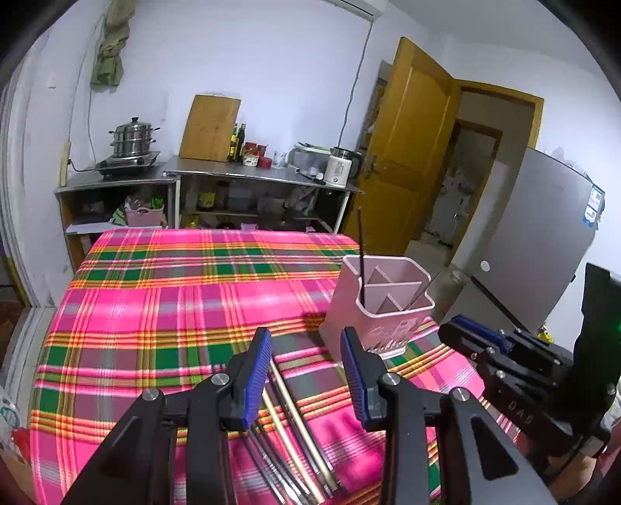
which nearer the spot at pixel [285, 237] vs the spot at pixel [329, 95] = spot at pixel [285, 237]
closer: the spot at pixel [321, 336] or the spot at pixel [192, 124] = spot at pixel [321, 336]
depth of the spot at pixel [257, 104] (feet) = 4.2
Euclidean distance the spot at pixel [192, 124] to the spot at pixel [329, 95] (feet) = 3.2
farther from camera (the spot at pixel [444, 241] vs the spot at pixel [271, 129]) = spot at pixel [444, 241]
